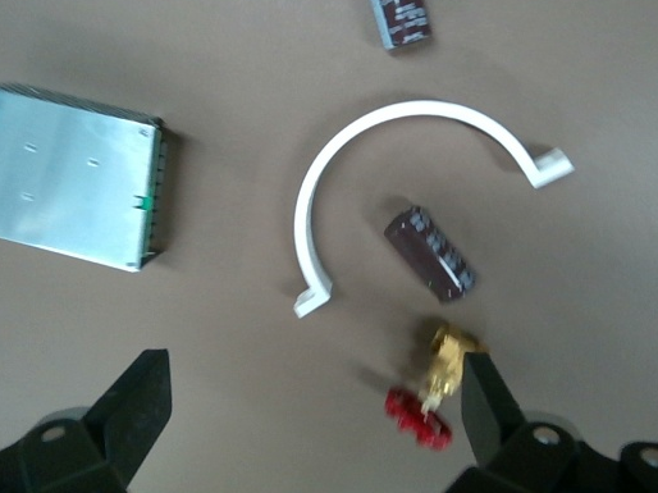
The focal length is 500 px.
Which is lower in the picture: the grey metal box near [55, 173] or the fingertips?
The fingertips are lower in the picture.
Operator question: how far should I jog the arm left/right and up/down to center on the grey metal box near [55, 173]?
To point right at the grey metal box near [55, 173], I need to shift 6.8 inches to the left and 2.4 inches up.
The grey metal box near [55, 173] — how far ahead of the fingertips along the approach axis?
Moving straight along its axis, the tool tip reaches the level of the grey metal box near [55, 173] after 6.0 inches.
